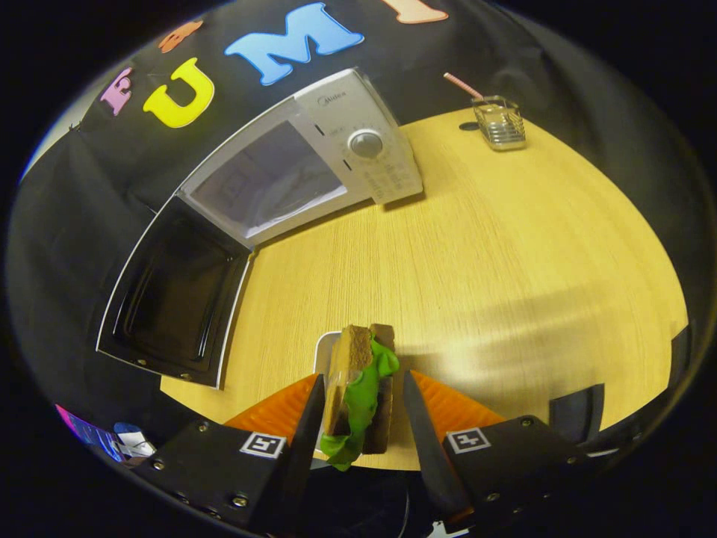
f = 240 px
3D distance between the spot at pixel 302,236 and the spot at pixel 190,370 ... 35.7 centimetres
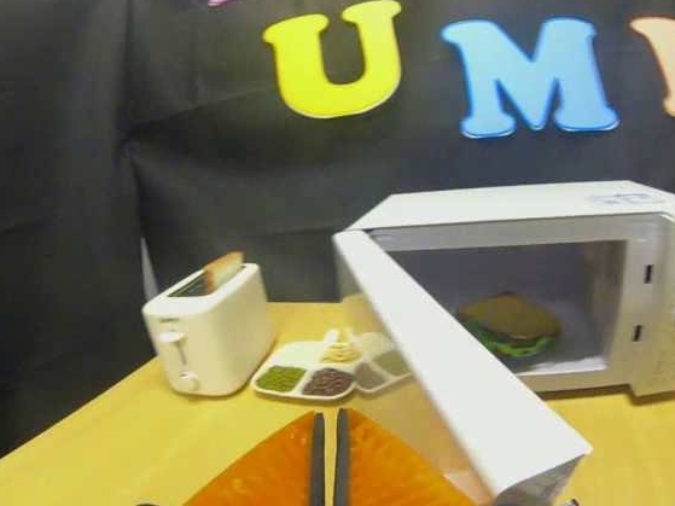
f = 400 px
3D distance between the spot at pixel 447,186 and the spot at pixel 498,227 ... 41.2 centimetres
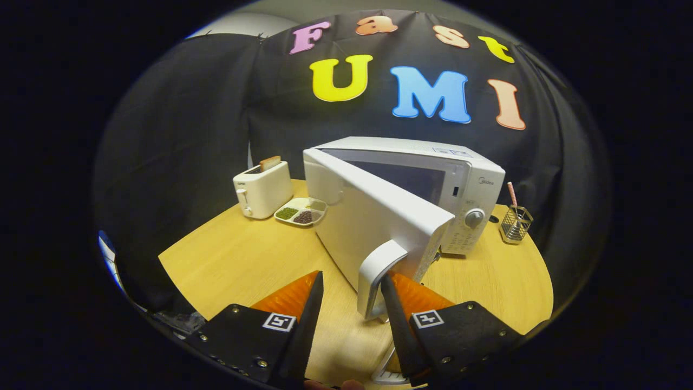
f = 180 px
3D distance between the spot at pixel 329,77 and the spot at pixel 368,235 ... 83.3 centimetres
